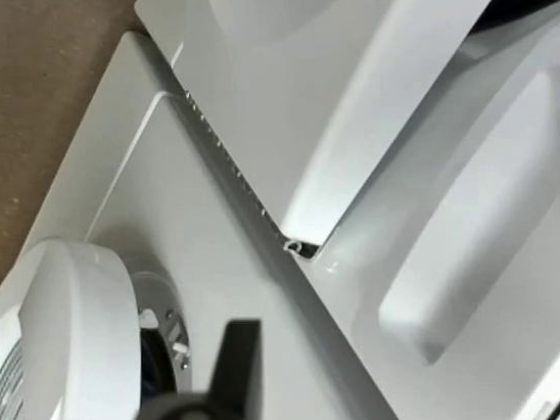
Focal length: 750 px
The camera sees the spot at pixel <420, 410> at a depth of 25.2 centimetres.
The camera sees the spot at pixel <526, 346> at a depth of 22.6 centimetres.
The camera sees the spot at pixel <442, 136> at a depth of 32.5 centimetres.
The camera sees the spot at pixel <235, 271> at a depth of 42.4 centimetres.
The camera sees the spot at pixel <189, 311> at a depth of 46.0 centimetres.
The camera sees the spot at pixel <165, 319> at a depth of 49.0 centimetres.
